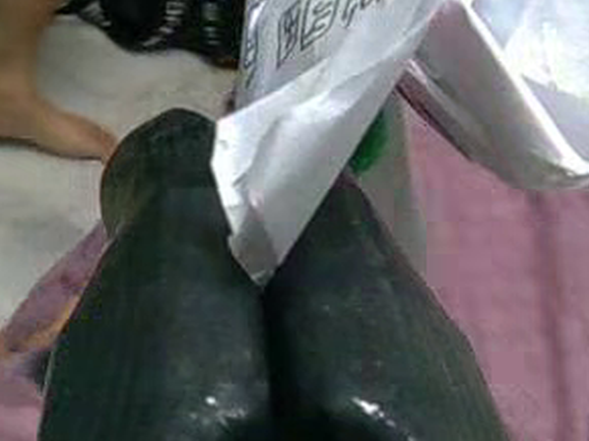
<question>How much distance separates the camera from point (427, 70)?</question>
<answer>8.8 centimeters.</answer>
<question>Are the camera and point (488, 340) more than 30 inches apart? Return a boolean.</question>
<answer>False</answer>
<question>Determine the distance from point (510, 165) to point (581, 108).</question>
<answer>0.9 centimeters.</answer>
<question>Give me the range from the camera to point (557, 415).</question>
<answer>48.1 centimeters.</answer>
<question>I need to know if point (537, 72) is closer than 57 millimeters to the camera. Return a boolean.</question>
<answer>False</answer>
